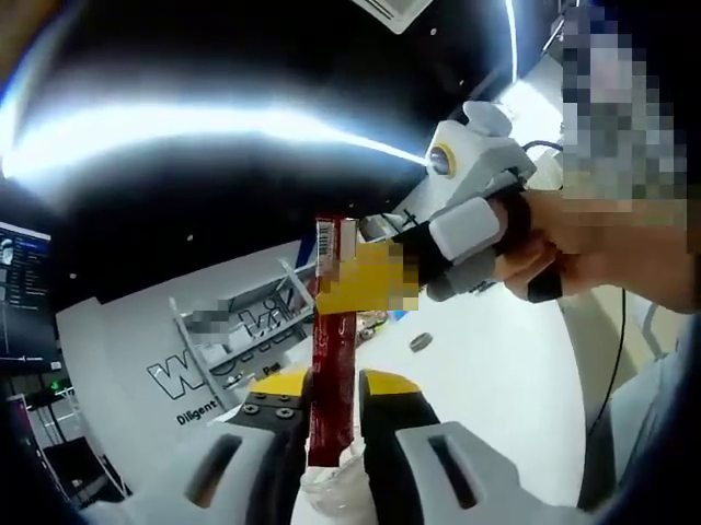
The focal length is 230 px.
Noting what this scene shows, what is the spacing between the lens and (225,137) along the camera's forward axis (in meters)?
1.68

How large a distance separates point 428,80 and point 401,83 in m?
0.61

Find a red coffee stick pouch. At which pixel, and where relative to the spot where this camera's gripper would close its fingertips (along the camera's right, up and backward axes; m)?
(331, 361), offset (-0.003, 0.002, 0.016)

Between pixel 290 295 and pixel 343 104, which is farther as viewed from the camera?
pixel 290 295

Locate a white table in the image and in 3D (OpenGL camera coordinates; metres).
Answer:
[493, 372], at (0.253, -0.181, -0.294)

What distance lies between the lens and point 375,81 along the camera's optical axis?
2047mm

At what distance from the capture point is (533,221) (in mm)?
95

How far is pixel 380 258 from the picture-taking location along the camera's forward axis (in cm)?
10.5

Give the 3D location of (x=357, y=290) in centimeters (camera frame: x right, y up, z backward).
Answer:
(0.7, -1.2, -10.7)

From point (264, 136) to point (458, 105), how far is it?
3888 millimetres

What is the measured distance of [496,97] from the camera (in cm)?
312.2

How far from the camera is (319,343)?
111 mm

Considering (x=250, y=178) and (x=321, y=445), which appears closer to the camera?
(x=321, y=445)

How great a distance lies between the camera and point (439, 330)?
0.69 m

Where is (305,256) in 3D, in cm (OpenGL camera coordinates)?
(-66.9, 14.6, -407.6)

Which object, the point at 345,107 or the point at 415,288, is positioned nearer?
the point at 415,288

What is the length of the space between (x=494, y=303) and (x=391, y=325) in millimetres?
919

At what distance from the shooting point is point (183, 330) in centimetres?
171.2

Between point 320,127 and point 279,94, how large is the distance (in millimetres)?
564

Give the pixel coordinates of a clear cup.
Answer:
(329,490)
